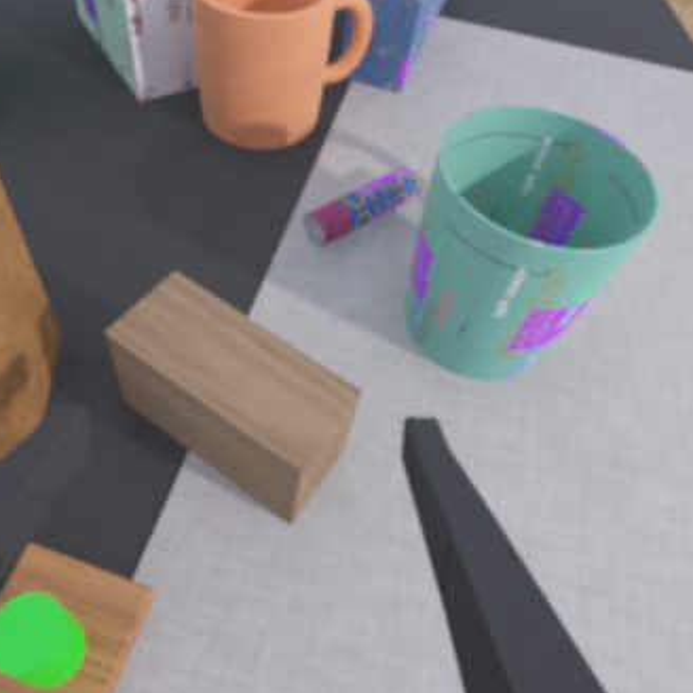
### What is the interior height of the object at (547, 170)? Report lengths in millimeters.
88 millimetres

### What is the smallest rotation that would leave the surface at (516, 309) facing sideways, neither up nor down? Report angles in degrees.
4°

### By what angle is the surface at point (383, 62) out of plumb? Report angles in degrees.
0°

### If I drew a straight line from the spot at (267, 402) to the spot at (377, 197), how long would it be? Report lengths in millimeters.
151 millimetres

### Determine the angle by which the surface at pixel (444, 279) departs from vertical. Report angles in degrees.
4°

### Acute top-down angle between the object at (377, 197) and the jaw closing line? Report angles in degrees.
39°

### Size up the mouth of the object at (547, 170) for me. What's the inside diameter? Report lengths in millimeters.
76 millimetres

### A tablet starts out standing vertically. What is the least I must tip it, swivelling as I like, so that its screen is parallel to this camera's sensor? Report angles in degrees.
55°

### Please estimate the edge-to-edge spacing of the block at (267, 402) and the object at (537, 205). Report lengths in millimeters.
57 millimetres

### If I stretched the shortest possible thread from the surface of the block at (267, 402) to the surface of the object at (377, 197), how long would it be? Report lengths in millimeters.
84 millimetres

